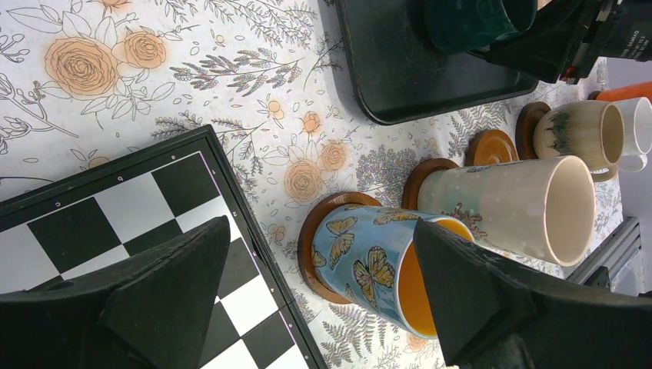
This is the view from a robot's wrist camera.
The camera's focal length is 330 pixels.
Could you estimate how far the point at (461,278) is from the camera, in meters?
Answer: 0.105 meters
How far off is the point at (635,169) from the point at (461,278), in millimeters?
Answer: 653 millimeters
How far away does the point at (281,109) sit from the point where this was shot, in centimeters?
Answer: 29.3 centimeters
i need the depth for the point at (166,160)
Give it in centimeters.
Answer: 22.6 centimeters
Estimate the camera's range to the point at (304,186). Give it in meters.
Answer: 0.307 meters
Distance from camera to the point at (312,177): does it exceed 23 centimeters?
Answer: yes
